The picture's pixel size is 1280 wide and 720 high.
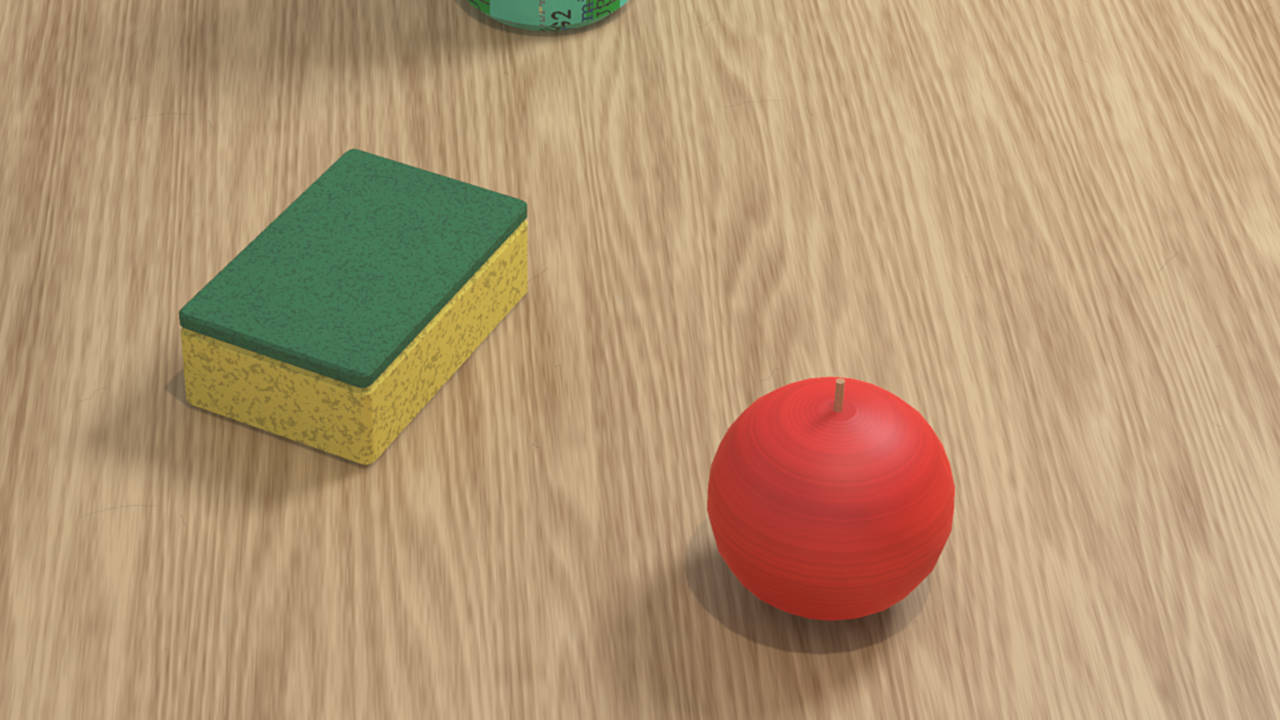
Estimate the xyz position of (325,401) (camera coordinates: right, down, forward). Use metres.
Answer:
(-0.095, 0.013, 0.887)

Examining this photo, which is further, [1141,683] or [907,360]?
[907,360]

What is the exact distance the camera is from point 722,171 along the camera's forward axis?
102.8 cm

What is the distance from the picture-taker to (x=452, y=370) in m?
0.929

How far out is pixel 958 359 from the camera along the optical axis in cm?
94.6

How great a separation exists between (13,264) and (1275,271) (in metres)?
0.422

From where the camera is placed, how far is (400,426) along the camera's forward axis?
90.6cm

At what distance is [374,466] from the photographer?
2.944 ft

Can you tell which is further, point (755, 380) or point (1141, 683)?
point (755, 380)

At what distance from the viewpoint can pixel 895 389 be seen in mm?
933

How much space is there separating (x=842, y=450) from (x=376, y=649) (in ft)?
0.474

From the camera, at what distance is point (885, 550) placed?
0.811 metres

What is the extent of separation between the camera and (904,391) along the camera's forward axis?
933 mm

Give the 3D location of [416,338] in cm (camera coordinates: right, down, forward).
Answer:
(-6.8, -0.7, 90.0)

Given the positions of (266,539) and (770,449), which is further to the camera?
(266,539)

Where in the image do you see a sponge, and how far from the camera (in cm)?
(355, 304), 90.1 cm

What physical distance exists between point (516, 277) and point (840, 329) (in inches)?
4.21

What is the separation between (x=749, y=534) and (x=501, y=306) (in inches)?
6.58
